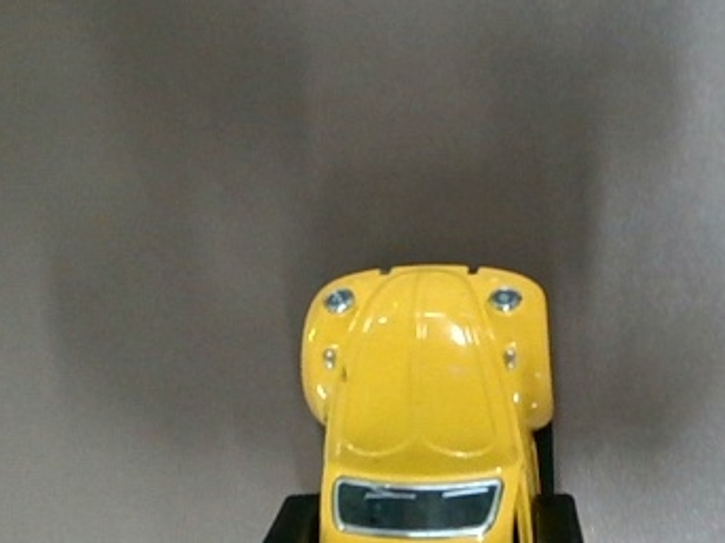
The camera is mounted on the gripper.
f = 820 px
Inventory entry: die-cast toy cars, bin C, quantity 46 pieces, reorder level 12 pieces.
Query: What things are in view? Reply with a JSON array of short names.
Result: ["yellow toy car", "black gripper fingers", "grey surface"]
Query: Given 0.23 m, is the spot at (132, 273) nearer the camera than that? True or false?
Result: true
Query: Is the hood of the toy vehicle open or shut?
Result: The hood is shut.
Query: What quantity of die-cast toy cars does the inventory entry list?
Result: The entry lists a quantity of 46 pieces.
Query: Let me check the distance from the spot at (132, 273) to the car located at (425, 465).
Result: ~0.081 m
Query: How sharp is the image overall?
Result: The image is somewhat soft and grainy, though the main shapes are still easy to make out.
Query: how far away is the car located at (425, 465) from the camera in this shot
Result: ~0.127 m
